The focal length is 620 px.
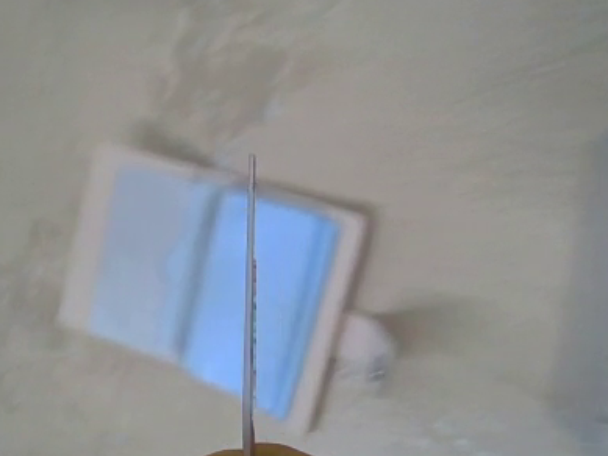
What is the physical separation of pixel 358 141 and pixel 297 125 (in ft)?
0.11

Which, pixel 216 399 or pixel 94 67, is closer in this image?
pixel 216 399

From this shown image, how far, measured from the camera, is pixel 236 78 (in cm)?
31.8

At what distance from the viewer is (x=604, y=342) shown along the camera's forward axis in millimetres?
225

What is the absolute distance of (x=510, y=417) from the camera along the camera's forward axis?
239 mm

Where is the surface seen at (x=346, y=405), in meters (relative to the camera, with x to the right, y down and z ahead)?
(0.019, 0.079, 0.274)

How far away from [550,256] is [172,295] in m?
0.19

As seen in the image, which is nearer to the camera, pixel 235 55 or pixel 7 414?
pixel 235 55

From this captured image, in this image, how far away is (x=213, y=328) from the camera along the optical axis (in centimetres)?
30.7

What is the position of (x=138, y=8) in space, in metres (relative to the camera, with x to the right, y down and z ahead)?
(-0.098, -0.130, 0.361)

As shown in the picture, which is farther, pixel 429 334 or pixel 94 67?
pixel 94 67

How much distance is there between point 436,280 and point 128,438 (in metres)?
0.20

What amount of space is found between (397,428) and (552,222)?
104 mm

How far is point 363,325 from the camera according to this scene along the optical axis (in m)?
0.27

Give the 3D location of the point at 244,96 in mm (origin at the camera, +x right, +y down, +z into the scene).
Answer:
(-31, -67, 315)

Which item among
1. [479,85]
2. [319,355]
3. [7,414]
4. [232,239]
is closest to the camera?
[479,85]

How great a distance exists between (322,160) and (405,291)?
0.07 meters

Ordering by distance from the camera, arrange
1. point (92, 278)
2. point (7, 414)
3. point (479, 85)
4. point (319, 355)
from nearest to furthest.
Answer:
point (479, 85) < point (319, 355) < point (92, 278) < point (7, 414)

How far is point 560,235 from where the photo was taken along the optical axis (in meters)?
0.23

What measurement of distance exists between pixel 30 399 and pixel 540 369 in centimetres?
31.7

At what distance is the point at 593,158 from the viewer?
0.23 meters

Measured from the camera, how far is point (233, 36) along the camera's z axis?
322 mm

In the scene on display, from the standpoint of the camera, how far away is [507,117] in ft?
0.81
